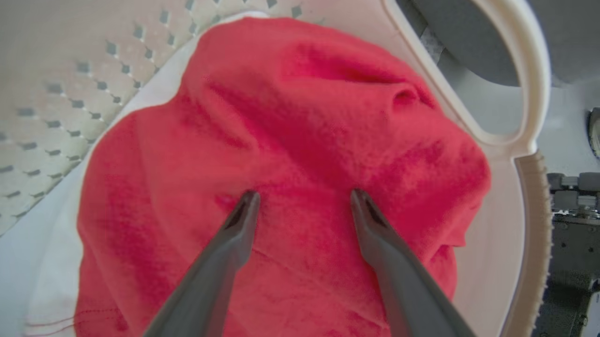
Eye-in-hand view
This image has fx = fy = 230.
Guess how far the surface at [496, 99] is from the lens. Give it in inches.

12.6 inches.

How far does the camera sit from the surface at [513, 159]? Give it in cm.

11.2 centimetres.

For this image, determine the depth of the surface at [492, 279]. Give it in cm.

12.0 centimetres.

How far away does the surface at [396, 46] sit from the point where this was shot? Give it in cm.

10.4 centimetres.

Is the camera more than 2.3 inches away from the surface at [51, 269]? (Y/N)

Y.

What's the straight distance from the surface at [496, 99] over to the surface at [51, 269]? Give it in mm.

497 millimetres.

